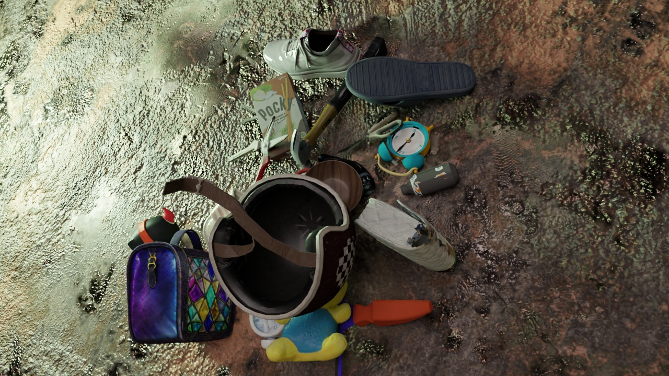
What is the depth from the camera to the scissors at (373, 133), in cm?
99.9
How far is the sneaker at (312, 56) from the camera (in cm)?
109.4
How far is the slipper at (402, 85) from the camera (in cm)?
99.5
